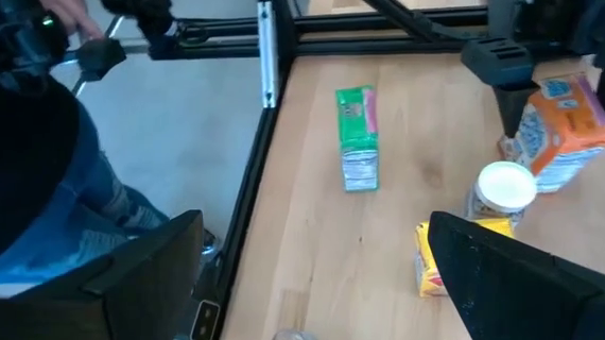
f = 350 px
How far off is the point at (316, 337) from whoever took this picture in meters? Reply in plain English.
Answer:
Approximately 0.381 m.
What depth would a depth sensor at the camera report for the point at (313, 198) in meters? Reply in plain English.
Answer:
Roughly 0.458 m from the viewpoint.
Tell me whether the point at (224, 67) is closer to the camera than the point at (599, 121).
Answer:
no
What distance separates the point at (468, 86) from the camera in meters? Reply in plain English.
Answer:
I'd estimate 0.484 m.
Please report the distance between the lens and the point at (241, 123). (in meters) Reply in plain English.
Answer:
Around 1.638 m.
